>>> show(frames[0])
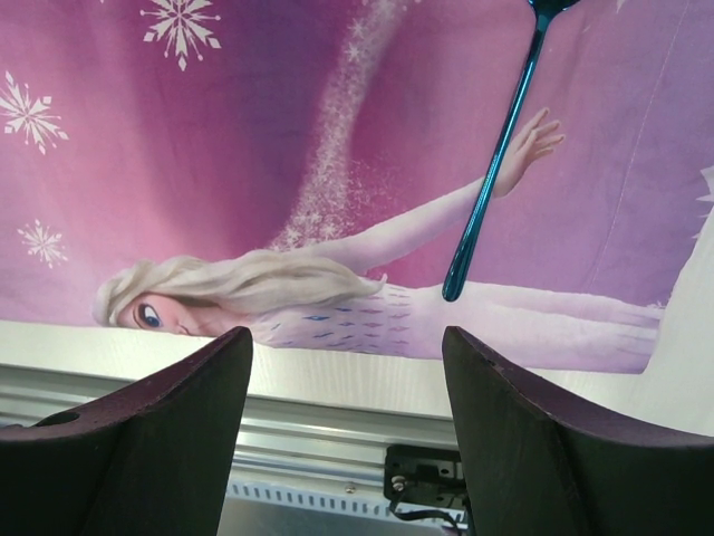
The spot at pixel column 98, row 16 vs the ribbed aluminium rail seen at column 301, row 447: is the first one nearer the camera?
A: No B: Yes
B
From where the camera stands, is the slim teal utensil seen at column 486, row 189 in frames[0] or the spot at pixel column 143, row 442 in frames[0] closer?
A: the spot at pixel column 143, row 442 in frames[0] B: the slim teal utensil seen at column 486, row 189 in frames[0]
A
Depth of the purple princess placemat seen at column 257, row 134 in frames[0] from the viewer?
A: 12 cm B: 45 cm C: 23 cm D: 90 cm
C
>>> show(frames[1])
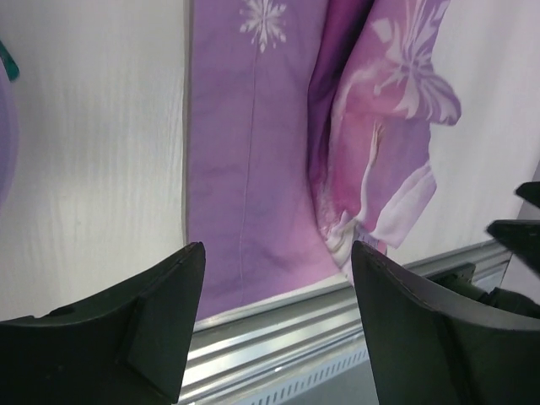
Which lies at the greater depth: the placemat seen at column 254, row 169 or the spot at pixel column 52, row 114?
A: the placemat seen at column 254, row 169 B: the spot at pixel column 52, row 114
A
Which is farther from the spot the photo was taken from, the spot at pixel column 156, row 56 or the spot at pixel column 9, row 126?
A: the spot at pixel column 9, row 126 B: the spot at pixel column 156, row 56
B
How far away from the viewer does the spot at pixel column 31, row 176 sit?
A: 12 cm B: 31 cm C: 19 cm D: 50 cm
C
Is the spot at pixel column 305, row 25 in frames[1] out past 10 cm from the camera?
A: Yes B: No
A
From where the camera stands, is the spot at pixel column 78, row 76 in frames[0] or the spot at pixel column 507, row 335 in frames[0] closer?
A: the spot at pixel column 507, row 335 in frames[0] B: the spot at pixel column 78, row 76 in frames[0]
B
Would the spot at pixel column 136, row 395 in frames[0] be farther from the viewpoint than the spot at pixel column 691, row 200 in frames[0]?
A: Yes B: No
B
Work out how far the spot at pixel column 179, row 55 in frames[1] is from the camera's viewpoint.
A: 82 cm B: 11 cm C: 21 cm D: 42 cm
C
